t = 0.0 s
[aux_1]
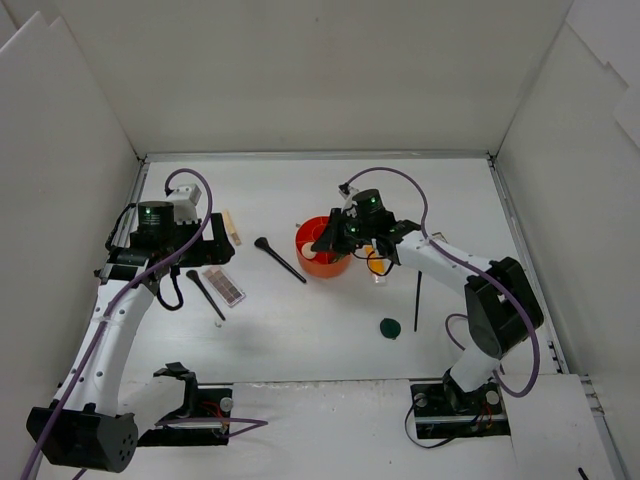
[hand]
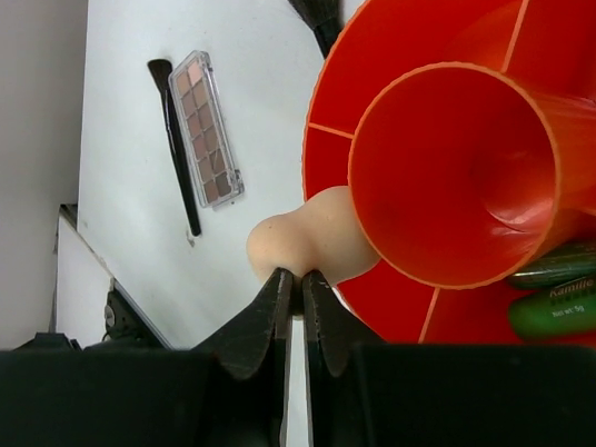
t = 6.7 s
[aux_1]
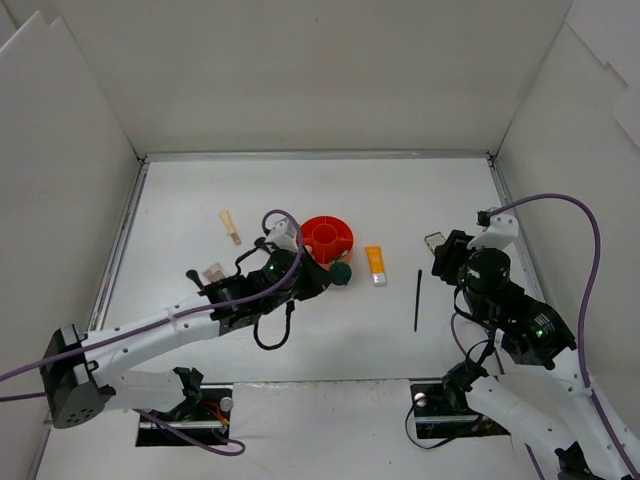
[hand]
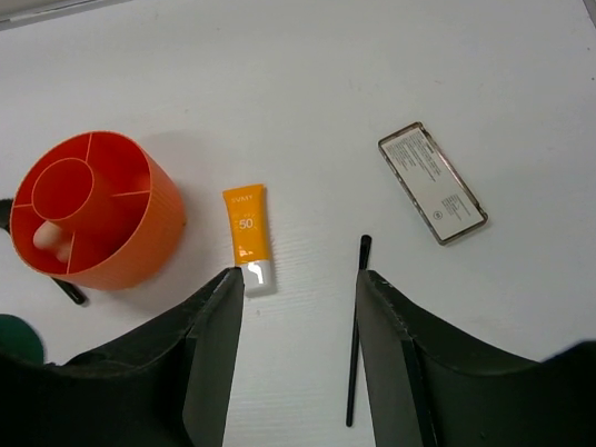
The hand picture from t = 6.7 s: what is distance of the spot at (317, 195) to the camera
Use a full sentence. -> The camera sees the spot at (317, 195) at a depth of 46.7 centimetres.
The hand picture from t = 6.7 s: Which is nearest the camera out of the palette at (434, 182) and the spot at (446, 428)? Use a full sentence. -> The palette at (434, 182) and the spot at (446, 428) differ in depth, and the closer of them is the spot at (446, 428).
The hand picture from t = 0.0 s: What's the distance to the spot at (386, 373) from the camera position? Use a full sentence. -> The spot at (386, 373) has a depth from the camera of 3.7 centimetres.
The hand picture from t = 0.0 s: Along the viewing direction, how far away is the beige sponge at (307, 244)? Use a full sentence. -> Seen from the camera, the beige sponge at (307, 244) lies at a depth of 14.2 centimetres.
